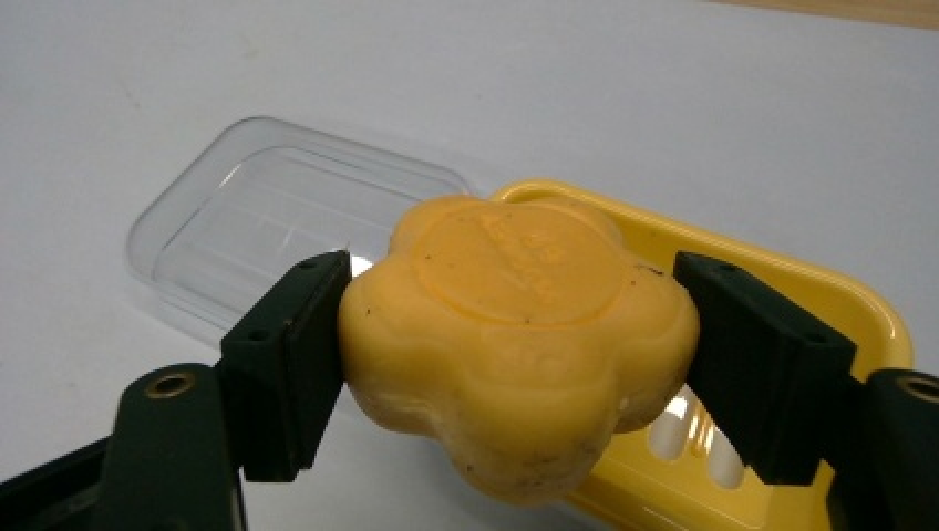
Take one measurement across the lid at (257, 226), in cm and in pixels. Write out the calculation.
Real size ≈ 11.3 cm
Edge pixels: (160, 297), (368, 146)
Apparent size = √((368 − 160)² + (297 − 146)²) = 257 px
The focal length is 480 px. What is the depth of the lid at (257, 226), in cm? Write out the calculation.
Depth = focal length × real size / apparent size = 480 × 11.3 / 257 = 21.1 cm
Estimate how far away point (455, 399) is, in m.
0.069
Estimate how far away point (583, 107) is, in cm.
24.0
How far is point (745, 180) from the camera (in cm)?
20.9
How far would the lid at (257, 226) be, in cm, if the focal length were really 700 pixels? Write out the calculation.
Depth = focal length × real size / apparent size = 700 × 11.3 / 257 = 30.8 cm
